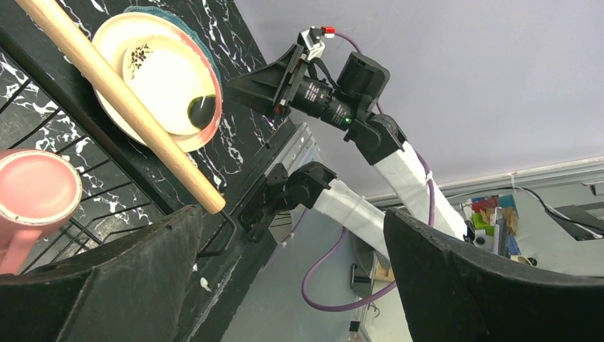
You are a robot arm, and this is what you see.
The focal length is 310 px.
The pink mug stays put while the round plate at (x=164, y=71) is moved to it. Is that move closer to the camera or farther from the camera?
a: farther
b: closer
b

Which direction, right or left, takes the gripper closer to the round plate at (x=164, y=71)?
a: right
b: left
b

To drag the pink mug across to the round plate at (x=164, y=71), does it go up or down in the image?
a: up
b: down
a

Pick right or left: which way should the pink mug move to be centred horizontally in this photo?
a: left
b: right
b

